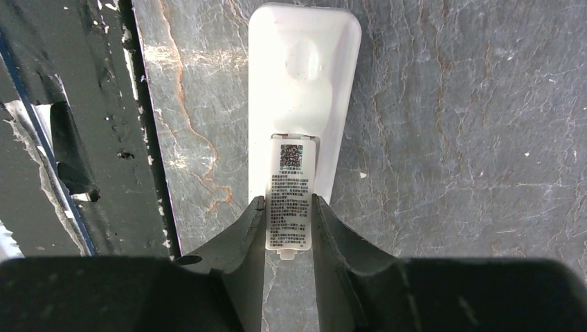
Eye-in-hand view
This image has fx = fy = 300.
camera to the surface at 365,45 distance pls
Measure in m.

~0.144 m

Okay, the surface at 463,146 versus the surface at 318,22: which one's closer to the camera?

The surface at 318,22

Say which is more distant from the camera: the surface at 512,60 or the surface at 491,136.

The surface at 491,136

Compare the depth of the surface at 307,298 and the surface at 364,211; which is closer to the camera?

The surface at 364,211

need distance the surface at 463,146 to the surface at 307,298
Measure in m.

~0.177 m

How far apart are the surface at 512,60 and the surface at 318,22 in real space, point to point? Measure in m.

~0.101 m

